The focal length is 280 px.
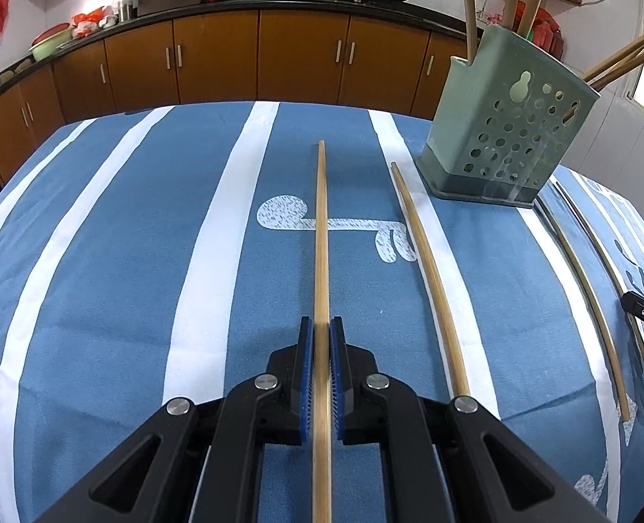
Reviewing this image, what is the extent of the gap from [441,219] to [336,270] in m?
0.095

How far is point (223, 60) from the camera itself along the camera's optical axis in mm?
957

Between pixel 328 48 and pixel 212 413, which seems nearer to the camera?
pixel 212 413

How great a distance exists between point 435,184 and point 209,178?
0.580ft

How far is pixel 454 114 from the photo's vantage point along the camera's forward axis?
172 millimetres

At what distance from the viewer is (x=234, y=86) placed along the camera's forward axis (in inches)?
42.01

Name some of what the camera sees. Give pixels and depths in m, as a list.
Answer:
- wooden chopstick [321, 233]: 0.164 m
- green perforated utensil holder [507, 131]: 0.161 m
- cloth [384, 306]: 0.144 m

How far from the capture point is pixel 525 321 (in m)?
0.146

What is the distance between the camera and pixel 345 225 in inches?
6.98

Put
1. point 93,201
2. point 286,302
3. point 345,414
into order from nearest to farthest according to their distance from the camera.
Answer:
point 345,414 → point 286,302 → point 93,201

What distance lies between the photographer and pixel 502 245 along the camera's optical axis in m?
0.187

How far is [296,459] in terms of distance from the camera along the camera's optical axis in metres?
0.094

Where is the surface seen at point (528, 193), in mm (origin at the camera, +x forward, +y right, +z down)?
(216, 199, -64)

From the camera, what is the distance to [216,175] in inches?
7.73

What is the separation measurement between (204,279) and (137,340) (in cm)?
4.8

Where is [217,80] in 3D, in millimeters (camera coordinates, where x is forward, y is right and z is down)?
(1030, -470, -811)

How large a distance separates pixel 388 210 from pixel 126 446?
19.1 cm

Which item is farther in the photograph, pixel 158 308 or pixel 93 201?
pixel 93 201
